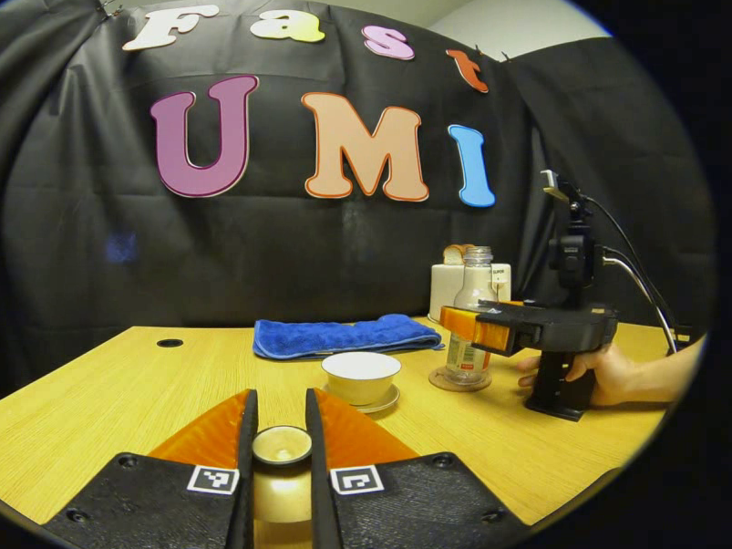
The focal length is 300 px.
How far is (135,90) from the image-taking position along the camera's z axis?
0.424 m

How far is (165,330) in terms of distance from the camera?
20.76 inches

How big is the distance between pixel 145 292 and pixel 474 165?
3.204 feet

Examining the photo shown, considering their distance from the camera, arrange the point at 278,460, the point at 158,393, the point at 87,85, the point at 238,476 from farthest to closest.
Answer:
the point at 87,85
the point at 158,393
the point at 278,460
the point at 238,476

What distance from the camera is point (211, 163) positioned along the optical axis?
503 mm

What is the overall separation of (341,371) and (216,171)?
497 millimetres

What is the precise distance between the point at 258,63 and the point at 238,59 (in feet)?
0.189

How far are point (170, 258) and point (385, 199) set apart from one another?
1.718 ft

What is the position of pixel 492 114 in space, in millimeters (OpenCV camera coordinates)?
(506, -618, 833)

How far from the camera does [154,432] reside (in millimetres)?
179

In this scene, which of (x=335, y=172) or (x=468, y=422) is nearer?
(x=468, y=422)

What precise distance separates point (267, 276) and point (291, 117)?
1.410 feet

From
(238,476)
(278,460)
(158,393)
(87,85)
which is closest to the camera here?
(238,476)

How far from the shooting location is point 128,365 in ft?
1.018

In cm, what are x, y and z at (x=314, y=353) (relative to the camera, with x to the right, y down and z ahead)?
(-7.6, 14.2, 44.3)

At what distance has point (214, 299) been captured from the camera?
1.927ft

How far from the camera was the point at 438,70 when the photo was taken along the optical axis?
2.428 ft

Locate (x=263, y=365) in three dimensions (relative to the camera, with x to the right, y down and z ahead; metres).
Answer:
(-0.150, 0.161, 0.410)

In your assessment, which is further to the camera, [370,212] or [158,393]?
[370,212]

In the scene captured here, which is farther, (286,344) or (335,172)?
(335,172)

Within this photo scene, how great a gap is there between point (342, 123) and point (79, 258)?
72.2cm

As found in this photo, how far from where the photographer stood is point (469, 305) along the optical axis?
13.06 inches

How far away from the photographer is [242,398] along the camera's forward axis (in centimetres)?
12.5
